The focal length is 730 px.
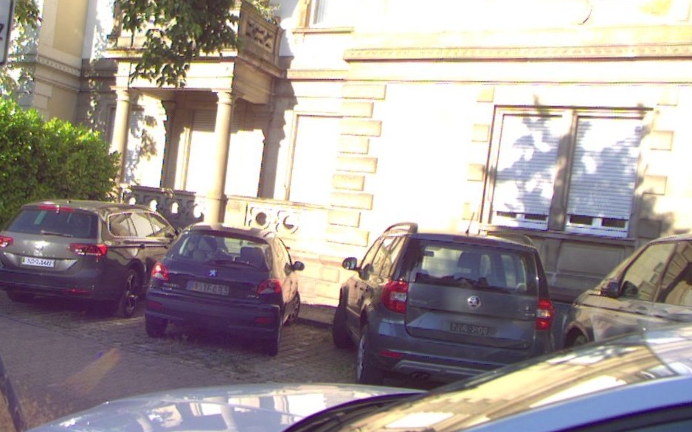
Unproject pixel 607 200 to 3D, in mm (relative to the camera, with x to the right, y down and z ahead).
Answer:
(3939, -216, 11945)

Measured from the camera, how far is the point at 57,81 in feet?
56.7

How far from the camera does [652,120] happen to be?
459 inches

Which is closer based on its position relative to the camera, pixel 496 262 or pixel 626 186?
pixel 496 262

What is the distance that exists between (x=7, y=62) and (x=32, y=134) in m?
8.85

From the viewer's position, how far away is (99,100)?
58.0 ft

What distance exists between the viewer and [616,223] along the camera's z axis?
484 inches

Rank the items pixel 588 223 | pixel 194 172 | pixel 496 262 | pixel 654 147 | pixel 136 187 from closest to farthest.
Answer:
pixel 496 262 → pixel 654 147 → pixel 588 223 → pixel 136 187 → pixel 194 172

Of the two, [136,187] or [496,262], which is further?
[136,187]

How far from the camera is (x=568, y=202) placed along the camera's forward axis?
12.1 metres

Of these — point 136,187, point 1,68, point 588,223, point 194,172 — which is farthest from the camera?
point 194,172

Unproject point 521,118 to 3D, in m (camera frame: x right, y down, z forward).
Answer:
(2.79, -1.52, 12.50)

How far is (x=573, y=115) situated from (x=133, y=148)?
10.1 m

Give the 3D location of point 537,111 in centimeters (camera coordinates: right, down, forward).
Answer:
(299, -159, 1233)

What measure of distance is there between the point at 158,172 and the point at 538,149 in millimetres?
8593

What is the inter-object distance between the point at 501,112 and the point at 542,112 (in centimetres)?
63

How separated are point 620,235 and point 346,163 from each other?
4.53m

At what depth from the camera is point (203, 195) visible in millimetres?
14428

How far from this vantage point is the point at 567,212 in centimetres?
1206

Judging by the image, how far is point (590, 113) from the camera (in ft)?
39.5

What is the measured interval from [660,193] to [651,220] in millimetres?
387

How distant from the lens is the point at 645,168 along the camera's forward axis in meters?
11.6

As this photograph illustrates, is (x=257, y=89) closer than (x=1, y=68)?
No
